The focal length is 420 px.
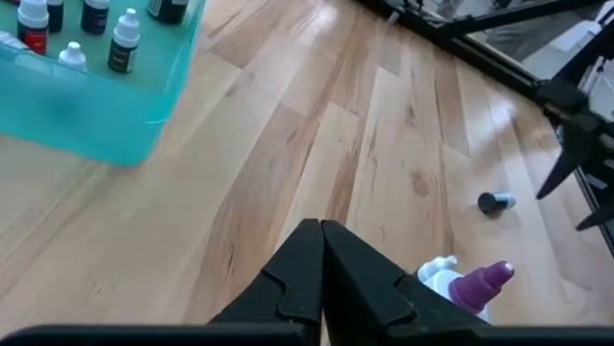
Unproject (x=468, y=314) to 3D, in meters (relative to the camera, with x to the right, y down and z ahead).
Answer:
(0.023, 0.021, 0.062)

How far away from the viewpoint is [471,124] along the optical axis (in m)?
0.555

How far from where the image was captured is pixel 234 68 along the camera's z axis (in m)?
0.391

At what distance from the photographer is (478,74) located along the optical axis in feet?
2.342

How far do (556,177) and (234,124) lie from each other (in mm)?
308

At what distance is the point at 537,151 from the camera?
594mm

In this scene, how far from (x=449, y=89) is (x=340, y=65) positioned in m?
0.196

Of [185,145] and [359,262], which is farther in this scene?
[185,145]

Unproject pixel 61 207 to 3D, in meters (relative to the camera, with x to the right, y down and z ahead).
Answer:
(-0.132, 0.019, 0.220)

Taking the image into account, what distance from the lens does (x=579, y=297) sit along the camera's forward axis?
1.277 ft

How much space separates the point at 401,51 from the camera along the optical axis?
62.5 centimetres

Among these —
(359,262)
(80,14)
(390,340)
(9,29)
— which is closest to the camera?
(390,340)

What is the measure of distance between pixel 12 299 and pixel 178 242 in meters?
0.084

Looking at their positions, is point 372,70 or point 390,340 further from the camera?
point 372,70

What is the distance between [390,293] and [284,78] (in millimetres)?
373

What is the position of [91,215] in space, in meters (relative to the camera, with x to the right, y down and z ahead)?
(-0.118, 0.023, 0.225)

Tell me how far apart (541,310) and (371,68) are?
32.5 centimetres

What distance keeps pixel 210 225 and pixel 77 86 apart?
107 mm

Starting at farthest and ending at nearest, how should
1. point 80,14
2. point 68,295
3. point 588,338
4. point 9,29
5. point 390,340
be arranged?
point 80,14, point 9,29, point 68,295, point 390,340, point 588,338

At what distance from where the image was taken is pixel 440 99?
0.564 metres

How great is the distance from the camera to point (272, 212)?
28.8 centimetres

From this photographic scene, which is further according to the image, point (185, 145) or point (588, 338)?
point (185, 145)

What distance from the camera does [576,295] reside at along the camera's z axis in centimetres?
38.9
